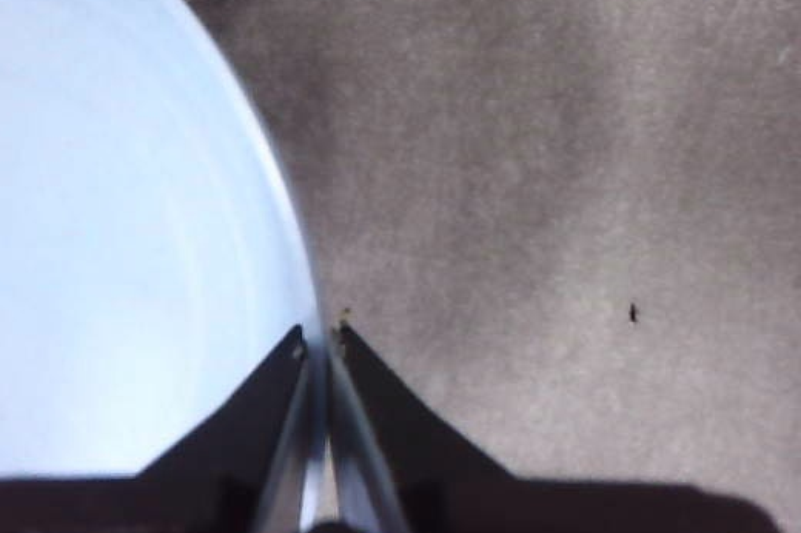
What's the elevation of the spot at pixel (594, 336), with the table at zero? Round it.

0 inches

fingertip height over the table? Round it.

5 inches

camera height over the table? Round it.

10 inches

